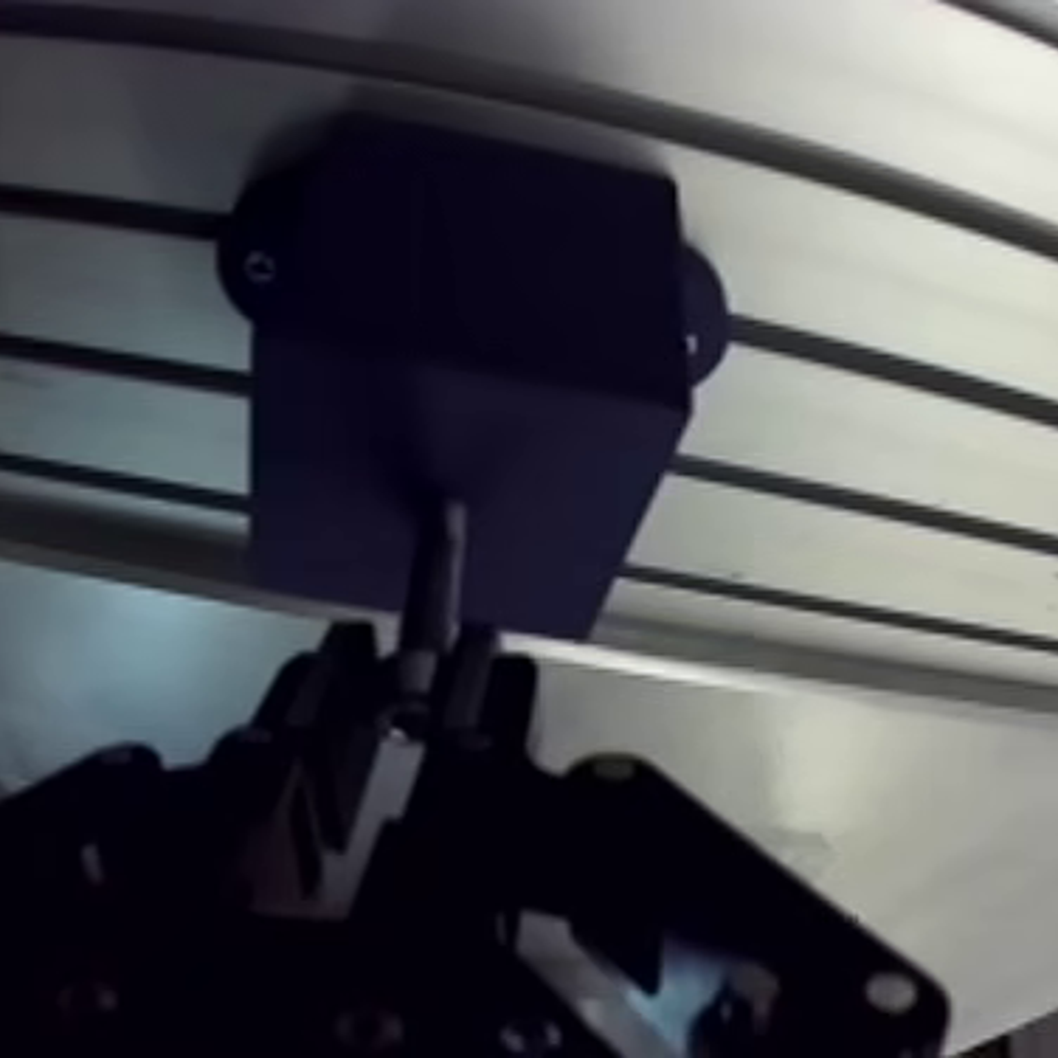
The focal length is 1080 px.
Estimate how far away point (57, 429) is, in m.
0.281
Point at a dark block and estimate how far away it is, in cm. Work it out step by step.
Position in the image: (451, 263)
Edges: (254, 345), (688, 410)
Apparent size = sqrt((688 - 254)^2 + (410 - 345)^2) = 439 px
Actual size: about 7.3 cm
Distance = focal length * actual size / apparent size = 1080 * 7.3 / 439 = 18.0 cm
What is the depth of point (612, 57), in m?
0.197
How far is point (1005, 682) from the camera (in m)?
0.380
